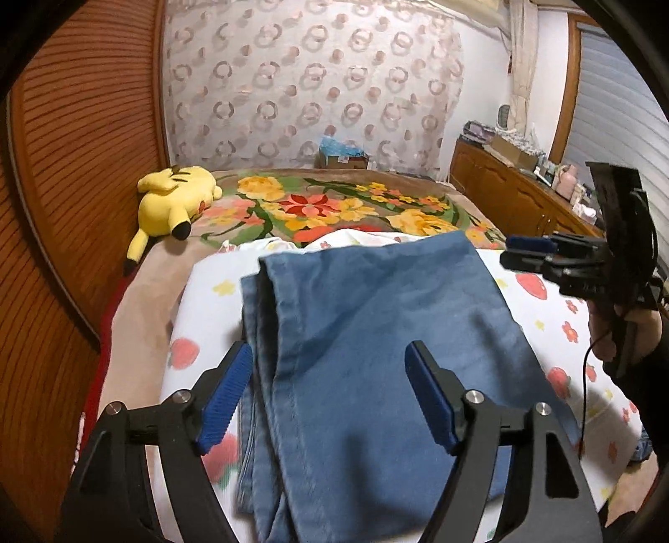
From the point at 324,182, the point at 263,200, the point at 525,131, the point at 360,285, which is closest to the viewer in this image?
the point at 360,285

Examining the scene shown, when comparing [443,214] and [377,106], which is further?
[377,106]

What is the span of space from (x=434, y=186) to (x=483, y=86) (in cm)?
128.9

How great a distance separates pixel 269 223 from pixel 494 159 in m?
1.629

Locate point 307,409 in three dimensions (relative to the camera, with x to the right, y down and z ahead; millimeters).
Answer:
(-13, 81, 147)

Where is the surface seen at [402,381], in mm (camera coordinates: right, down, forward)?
(52, 72, 167)

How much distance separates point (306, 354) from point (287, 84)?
6.018 ft

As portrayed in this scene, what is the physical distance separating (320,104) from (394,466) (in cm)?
192.4

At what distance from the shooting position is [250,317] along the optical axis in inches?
7.28

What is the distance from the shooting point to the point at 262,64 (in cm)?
122.4

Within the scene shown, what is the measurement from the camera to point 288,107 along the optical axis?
1.479 metres

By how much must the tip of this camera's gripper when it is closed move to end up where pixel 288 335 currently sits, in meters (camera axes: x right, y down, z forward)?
(-0.026, 0.001, 0.032)

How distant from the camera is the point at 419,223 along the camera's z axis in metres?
0.951

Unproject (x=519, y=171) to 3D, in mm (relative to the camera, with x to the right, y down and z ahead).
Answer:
(1240, -705, 1229)

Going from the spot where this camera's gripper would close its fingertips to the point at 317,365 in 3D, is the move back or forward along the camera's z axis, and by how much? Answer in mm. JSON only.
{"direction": "forward", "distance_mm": 42}

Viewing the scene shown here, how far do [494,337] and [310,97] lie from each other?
183.6 centimetres

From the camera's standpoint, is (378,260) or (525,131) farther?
(525,131)

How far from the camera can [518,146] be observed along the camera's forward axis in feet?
4.015

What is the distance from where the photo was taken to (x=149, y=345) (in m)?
0.396

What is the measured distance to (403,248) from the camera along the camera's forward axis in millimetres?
229

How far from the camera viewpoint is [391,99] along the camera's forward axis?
1.504 metres

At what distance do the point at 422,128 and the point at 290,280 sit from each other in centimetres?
201.6

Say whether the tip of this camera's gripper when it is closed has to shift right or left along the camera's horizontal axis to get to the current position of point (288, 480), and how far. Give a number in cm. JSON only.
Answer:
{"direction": "left", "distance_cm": 2.2}

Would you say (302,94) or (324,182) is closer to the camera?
(324,182)

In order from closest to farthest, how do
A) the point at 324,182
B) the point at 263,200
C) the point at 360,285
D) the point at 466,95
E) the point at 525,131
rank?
the point at 360,285, the point at 263,200, the point at 324,182, the point at 525,131, the point at 466,95

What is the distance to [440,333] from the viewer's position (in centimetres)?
20.1

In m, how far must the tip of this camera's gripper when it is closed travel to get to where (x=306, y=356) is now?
0.046
